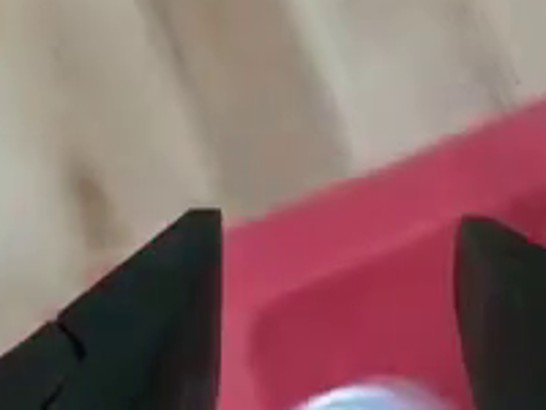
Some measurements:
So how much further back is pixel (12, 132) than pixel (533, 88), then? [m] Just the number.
0.042
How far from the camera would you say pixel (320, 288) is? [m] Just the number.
0.259
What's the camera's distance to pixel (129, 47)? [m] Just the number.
0.287
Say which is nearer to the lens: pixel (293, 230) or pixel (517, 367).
pixel (517, 367)
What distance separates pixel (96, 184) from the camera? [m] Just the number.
0.283
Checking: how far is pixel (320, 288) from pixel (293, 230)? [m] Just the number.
0.019
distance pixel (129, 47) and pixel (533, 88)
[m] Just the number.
0.128
